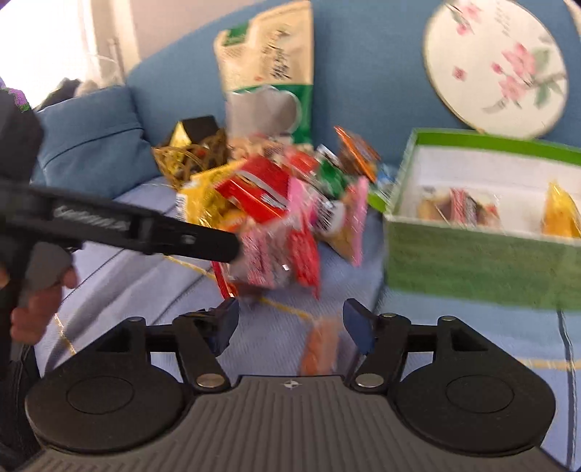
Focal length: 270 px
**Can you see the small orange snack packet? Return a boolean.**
True

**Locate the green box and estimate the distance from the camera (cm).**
(483, 261), 14.5 centimetres

